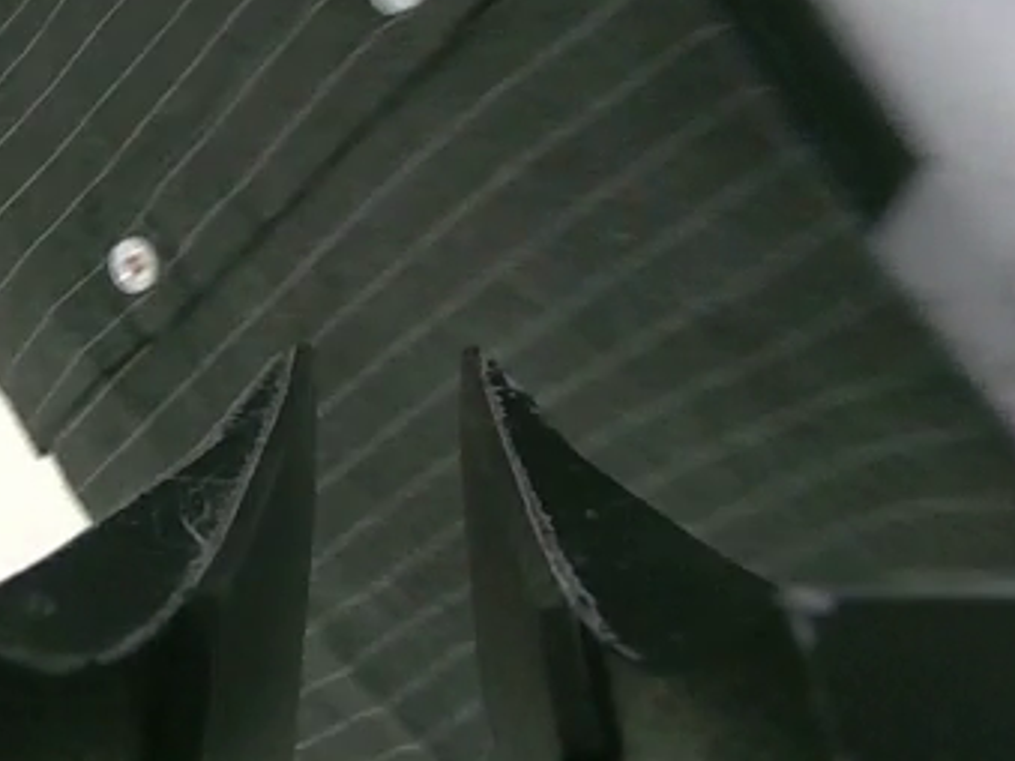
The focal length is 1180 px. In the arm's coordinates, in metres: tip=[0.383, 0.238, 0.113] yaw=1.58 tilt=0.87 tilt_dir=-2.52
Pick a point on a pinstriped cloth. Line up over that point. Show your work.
Pinstriped cloth: at (438, 103)
Where the gripper would land: (594, 288)
Offset right in the picture ≈ -0.029 m
Offset up in the picture ≈ 0.030 m
Picture right, in the arm's axes = (cos(yaw), sin(yaw)) = (cos(1.58), sin(1.58)) = (-0.009, 1.000)
Picture up, in the arm's axes = (-sin(yaw), cos(yaw)) = (-1.000, -0.009)
Move = offset right × picture right + offset up × picture up = -0.029 × (-0.009, 1.000) + 0.030 × (-1.000, -0.009) = (-0.030, -0.029) m
New position = tip + move = (0.383, 0.238) + (-0.030, -0.029) = (0.353, 0.209) m
Length of the move = √((-0.030)² + (-0.029)²) = 0.042 m
Lined up before the move (within 0.02 m)? 0.042 ≥ 0.02, so no
